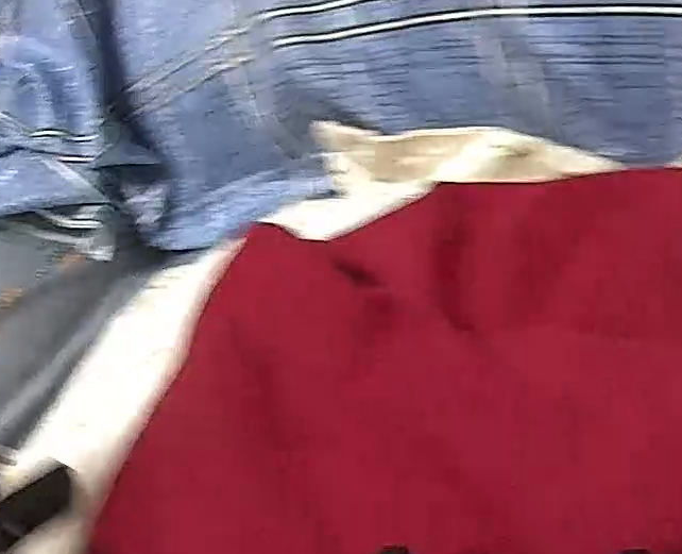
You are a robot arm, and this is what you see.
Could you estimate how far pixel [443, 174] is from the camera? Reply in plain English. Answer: Somewhere near 28.3 centimeters.
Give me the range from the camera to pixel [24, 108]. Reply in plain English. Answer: Its depth is about 38.5 centimeters.
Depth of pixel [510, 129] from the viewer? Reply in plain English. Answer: Somewhere near 27.3 centimeters.
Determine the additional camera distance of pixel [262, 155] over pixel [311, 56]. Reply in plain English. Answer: It's 6.0 centimeters deeper.
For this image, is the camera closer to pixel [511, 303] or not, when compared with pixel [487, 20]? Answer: Yes.
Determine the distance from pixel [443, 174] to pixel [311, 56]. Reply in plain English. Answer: approx 8.7 centimeters
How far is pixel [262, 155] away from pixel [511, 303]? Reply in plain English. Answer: It's about 20.6 centimeters.
